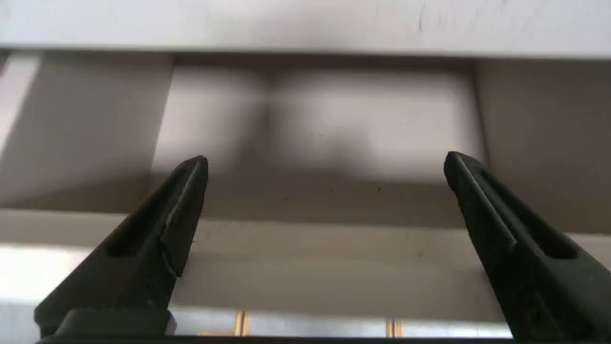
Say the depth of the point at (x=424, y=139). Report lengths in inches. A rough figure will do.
13

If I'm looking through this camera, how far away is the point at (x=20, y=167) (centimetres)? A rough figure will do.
18

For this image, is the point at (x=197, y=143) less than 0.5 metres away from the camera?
Yes

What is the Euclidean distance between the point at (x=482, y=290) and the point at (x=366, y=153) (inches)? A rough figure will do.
9

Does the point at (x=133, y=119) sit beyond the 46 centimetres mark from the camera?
No

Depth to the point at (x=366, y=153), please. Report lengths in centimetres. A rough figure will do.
33

